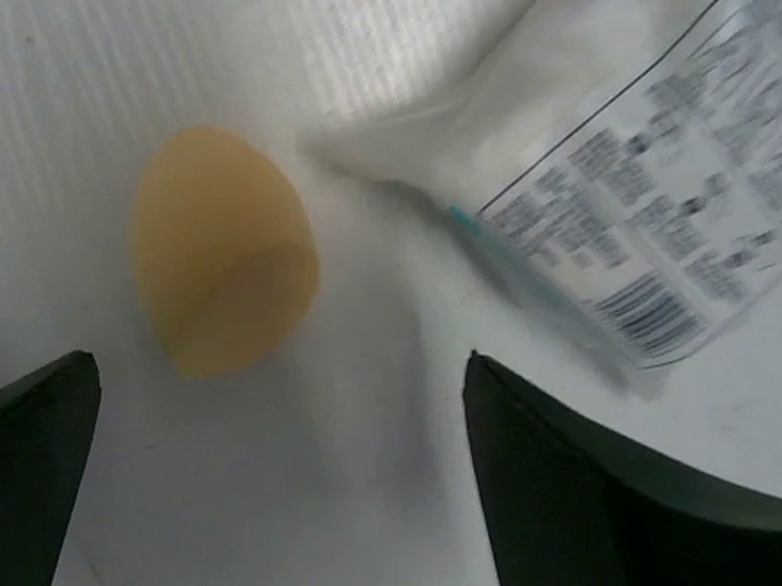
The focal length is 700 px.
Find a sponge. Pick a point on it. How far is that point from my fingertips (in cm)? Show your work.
Where the fingertips would meet: pixel (279, 369), depth ≈ 14.9 cm
Sponge: pixel (223, 250), depth ≈ 17.3 cm
Forward = object depth - fingertip depth = 17.3 - 14.9 = 2.4 cm
Right of the fingertips ≈ -1.5 cm
Down from the fingertips ≈ -2.7 cm
Distance = √(forward² + right² + down²) = √(2.4² + (-1.5)² + (-2.7)²) = 3.9 cm
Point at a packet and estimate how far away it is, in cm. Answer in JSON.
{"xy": [665, 155], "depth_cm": 12.3}
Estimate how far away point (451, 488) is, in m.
0.191
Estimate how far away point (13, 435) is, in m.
0.107
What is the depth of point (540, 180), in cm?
12.9
